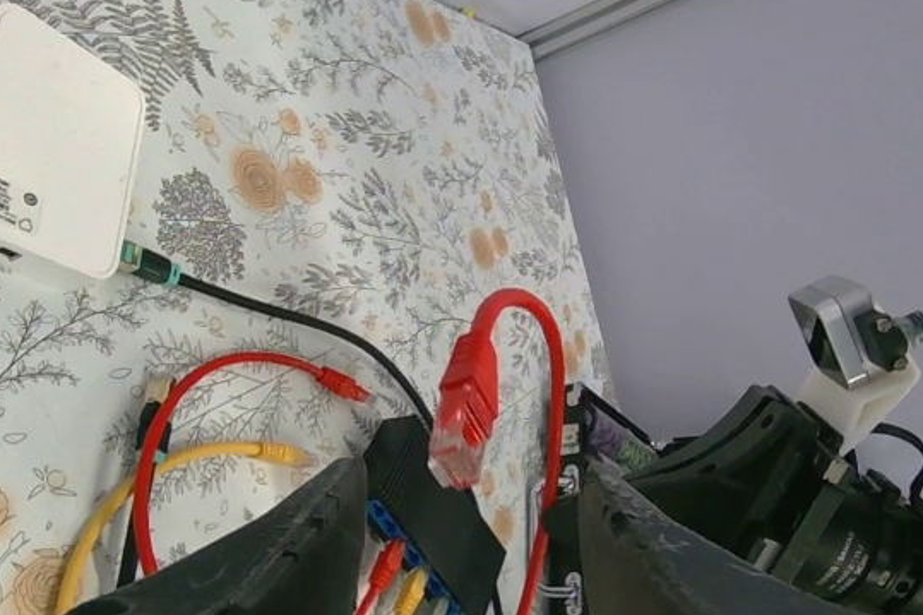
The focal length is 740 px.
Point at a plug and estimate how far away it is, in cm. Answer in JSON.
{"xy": [466, 415], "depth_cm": 17.1}
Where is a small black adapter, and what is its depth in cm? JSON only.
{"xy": [422, 511], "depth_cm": 46.8}
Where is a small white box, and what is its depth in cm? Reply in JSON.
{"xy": [38, 141], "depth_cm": 29.9}
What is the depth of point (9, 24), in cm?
29.6
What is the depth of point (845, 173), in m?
0.758
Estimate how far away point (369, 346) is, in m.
0.473
